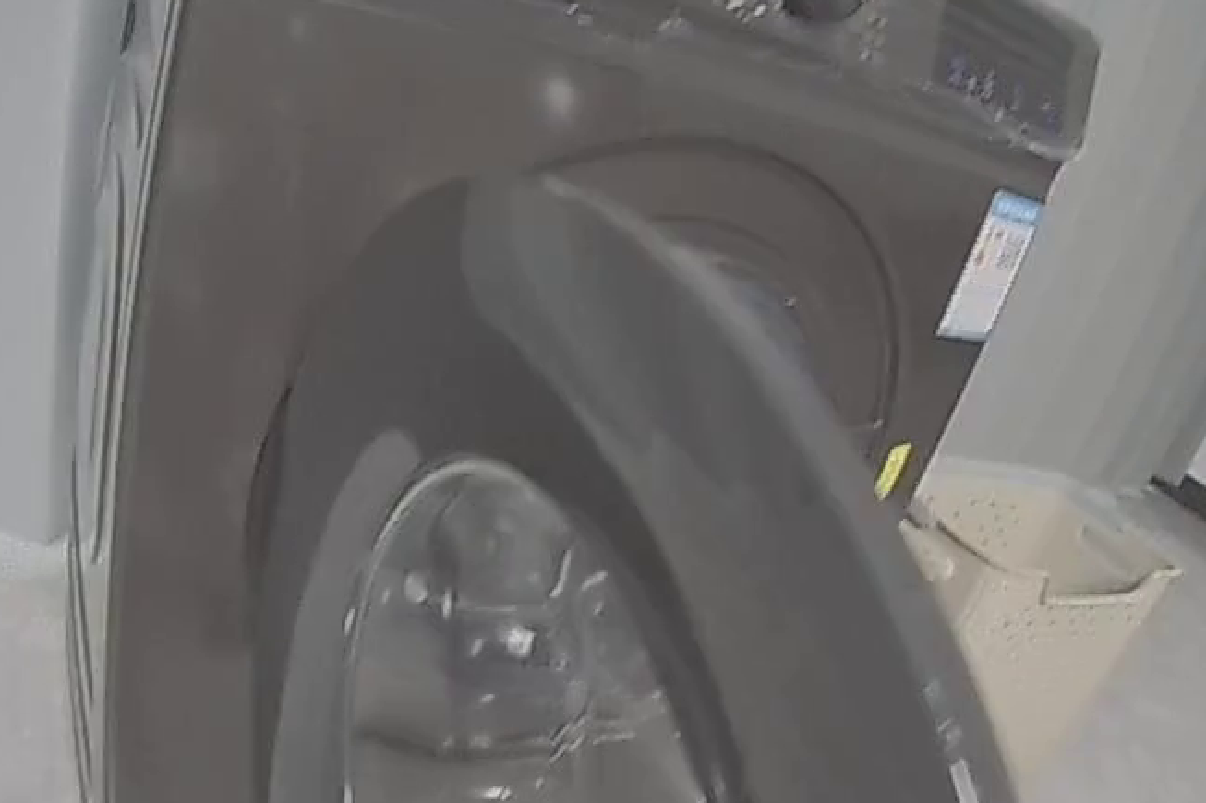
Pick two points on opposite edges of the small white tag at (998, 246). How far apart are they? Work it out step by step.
Physical size ≈ 11.4 cm
Edges: (960, 338), (1021, 195)
Apparent size = √((1021 - 960)² + (338 - 195)²) = 155 px
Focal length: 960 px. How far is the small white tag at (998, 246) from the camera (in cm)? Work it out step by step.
Distance from the camera = focal length · physical size / apparent size = 960 · 11.4 / 155 = 70.6 cm
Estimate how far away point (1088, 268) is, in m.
1.785
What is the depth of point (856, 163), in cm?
55.5
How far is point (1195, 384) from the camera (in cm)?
226.7
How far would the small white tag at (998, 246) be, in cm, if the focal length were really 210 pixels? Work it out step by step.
Distance from the camera = focal length · physical size / apparent size = 210 · 11.4 / 155 = 15.4 cm
